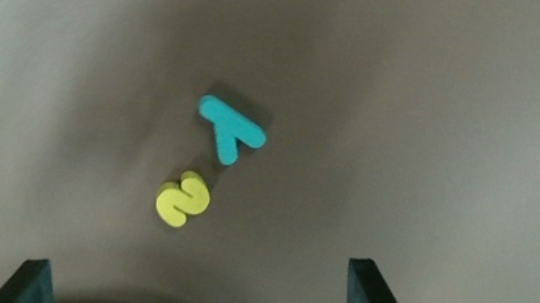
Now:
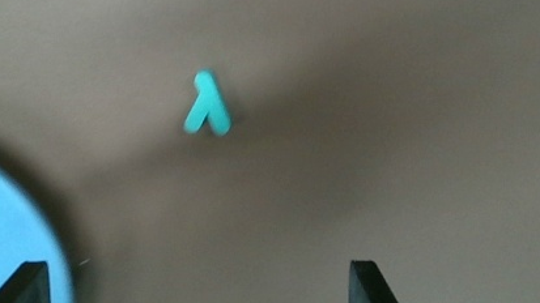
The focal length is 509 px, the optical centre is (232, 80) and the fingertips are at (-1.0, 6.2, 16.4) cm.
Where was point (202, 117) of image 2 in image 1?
[232, 142]
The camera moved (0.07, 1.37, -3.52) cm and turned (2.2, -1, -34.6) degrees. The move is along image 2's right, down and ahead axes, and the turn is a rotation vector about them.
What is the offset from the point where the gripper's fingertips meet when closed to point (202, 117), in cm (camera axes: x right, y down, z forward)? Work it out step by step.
Same point in image 1: (232, 142)
Lens distortion: small
Corrected for the turn = (232, 142) rotated by (-2.2, 1, 34.6) degrees = (199, 152)
Disparity in y = 152 - 117 = 35 px
Pixels from centre = 152 - 80 = 72 px
Depth = (focal length · move down - pixels from centre · move ahead) / disparity = (509 · 1.37 - 72 · (-3.52)) / 35 = (697.33 - (-253.44)) / 35 = 950.77 / 35 = 27.2 cm
Right of the camera = (x - centre x) · depth / focal length = (202 - 232) · 27.2 / 509 = -1.6 cm
Down from the camera = (y - centre y) · depth / focal length = (117 - 80) · 27.2 / 509 = 2.0 cm
Offset = (right, down, depth) - fingertips = (-1.6, 2.0, 27.2) - (-1.0, 6.2, 16.4) = (-0.6, -4.2, 10.8) cm
Between the fingers? no
